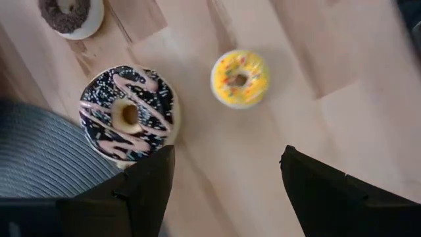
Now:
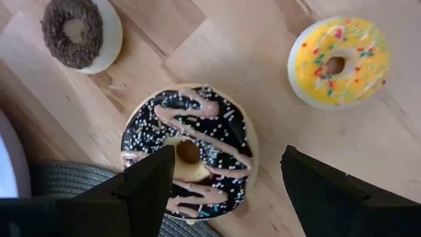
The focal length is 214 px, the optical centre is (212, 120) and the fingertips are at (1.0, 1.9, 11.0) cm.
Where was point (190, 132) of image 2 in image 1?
[134, 98]
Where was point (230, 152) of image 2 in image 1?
[158, 117]
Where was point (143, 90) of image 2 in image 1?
[107, 62]
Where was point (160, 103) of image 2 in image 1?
[118, 73]
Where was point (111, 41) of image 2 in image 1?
[93, 20]
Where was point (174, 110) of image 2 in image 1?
[127, 80]
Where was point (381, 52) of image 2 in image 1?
[264, 78]
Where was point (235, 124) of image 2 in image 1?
[166, 99]
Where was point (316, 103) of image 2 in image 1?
[221, 99]
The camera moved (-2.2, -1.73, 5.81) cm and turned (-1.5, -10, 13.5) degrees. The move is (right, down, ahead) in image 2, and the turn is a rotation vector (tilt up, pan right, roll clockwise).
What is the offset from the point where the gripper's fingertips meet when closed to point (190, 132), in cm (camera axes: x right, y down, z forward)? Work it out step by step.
In image 1: (134, 98)
Lens distortion: small
With the camera's turn undone = (134, 98) rotated by (1.5, 10, -13.5) degrees = (170, 107)
Disparity in y = 107 - 132 = -25 px
Pixels from centre = 107 - 120 = -13 px
Depth = (focal length · move down - pixels from centre · move ahead) / disparity = (214 · (-1.73) - (-13) · 5.81) / (-25) = (-370.22 - (-75.53)) / (-25) = -294.69 / (-25) = 11.8 cm
Right of the camera = (x - centre x) · depth / focal length = (190 - 212) · 11.8 / 214 = -1.2 cm
Down from the camera = (y - centre y) · depth / focal length = (132 - 120) · 11.8 / 214 = 0.7 cm
Offset = (right, down, depth) - fingertips = (-1.2, 0.7, 11.8) - (1.0, 1.9, 11.0) = (-2.2, -1.2, 0.8) cm
Is that point where the fingertips would close? maybe
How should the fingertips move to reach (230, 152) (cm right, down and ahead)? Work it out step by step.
In image 1: (158, 117)
Lens distortion: small
With the camera's turn undone = (158, 117) rotated by (1.5, 10, -13.5) degrees = (196, 120)
Disparity in x = 196 - 230 = -34 px
Pixels from centre = 196 - 212 = -16 px
Depth = (focal length · move right - pixels from centre · move ahead) / disparity = (214 · (-2.2) - (-16) · 5.81) / (-34) = (-470.8 - (-92.96)) / (-34) = -377.84 / (-34) = 11.1 cm
Right of the camera = (x - centre x) · depth / focal length = (230 - 212) · 11.1 / 214 = 0.9 cm
Down from the camera = (y - centre y) · depth / focal length = (152 - 120) · 11.1 / 214 = 1.7 cm
Offset = (right, down, depth) - fingertips = (0.9, 1.7, 11.1) - (1.0, 1.9, 11.0) = (-0.1, -0.2, 0.1) cm
Is that point where the fingertips would close? yes
